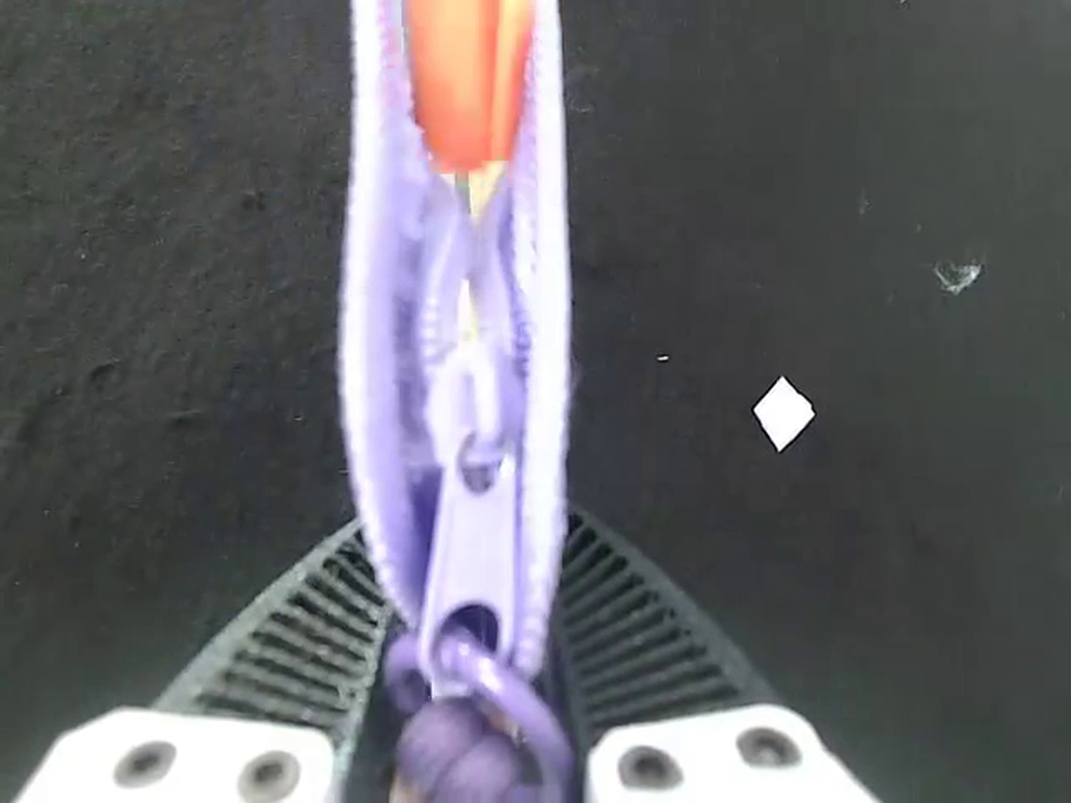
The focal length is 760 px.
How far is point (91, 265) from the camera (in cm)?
28.2
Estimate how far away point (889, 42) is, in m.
0.359
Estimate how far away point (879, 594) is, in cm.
31.0
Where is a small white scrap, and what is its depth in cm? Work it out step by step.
Position in the image: (782, 414)
Endpoints: (764, 432), (803, 393)
Size in pixels = sqrt((803 - 764)^2 + (432 - 393)^2) = 55 px
True size ≈ 2.4 cm
Distance from the camera = focal length * true size / size in pixels = 760 * 2.4 / 55 = 33.2 cm
